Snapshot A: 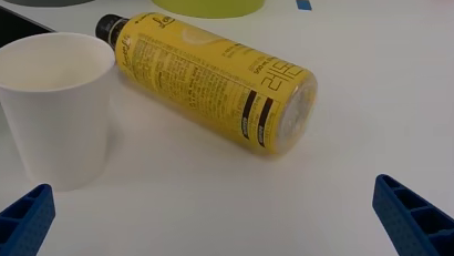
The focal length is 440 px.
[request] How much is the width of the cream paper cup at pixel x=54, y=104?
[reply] 6.2 cm
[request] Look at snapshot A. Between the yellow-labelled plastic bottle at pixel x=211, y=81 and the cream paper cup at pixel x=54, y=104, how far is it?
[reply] 11.7 cm
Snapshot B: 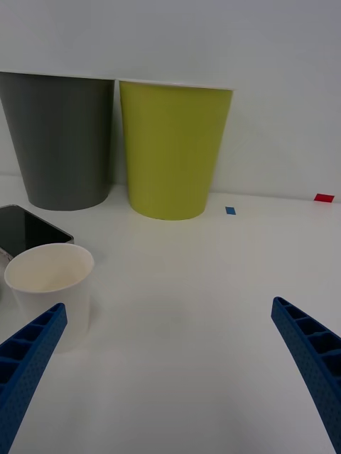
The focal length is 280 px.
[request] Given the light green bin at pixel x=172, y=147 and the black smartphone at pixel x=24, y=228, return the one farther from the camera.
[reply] The light green bin
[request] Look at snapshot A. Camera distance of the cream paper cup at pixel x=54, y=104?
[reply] 23.1 cm
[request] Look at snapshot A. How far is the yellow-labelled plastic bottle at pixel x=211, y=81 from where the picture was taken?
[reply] 31.4 cm
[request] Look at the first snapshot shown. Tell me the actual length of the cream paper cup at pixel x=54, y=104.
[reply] 10.0 cm
